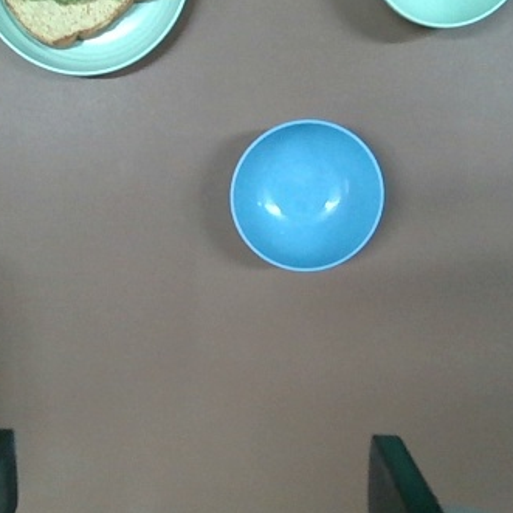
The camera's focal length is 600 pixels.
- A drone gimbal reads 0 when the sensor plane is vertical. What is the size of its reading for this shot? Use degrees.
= 78
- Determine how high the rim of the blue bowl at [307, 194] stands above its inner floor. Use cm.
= 5
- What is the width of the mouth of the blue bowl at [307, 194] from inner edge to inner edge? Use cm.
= 13
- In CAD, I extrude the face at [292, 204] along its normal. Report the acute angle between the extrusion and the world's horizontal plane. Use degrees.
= 86
